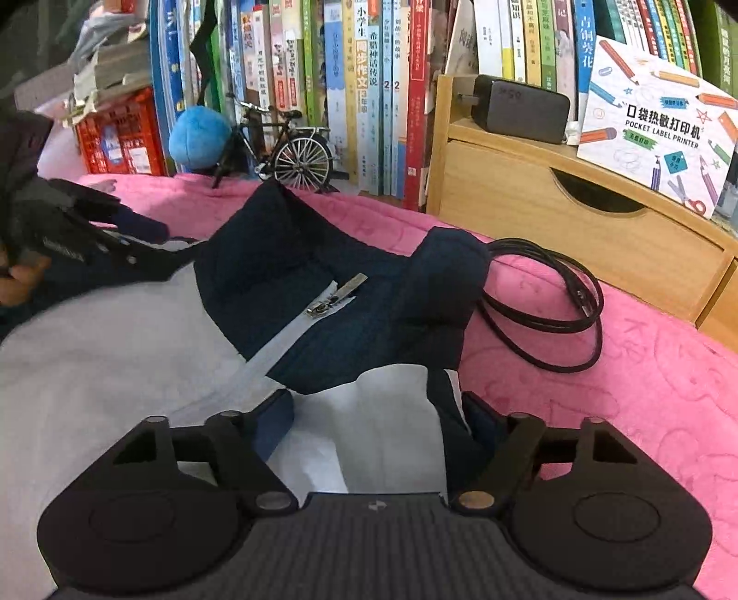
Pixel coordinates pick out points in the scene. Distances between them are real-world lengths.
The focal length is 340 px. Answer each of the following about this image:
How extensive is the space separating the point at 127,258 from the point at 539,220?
0.285 m

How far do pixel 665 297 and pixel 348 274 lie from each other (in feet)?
0.759

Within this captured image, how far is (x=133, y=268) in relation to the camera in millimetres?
192

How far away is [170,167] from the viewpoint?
36.5 centimetres

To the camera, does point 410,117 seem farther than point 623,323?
Yes

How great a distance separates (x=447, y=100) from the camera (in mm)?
206

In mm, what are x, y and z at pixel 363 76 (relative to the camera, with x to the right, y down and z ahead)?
(-12, -212, 250)

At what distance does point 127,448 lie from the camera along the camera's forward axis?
6.5 cm

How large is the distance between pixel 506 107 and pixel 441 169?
7.0 centimetres

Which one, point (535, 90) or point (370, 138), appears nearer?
point (535, 90)

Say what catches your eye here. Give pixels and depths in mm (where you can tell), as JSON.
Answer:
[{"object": "pink blanket", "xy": [623, 393], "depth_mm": 159}, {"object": "navy collar", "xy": [351, 296], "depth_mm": 195}, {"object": "black cable", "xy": [567, 326]}, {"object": "jacket", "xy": [139, 351]}, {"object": "wooden drawer box", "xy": [577, 231], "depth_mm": 205}]

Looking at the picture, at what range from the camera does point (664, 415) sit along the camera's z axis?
14.5cm

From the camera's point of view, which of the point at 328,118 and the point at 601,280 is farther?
the point at 328,118

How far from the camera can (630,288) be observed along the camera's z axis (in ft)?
0.666

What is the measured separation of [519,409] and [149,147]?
49.4 cm

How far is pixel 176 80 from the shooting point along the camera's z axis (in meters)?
0.280

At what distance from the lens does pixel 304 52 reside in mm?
251

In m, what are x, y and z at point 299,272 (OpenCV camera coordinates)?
(-0.048, -0.029, 0.207)
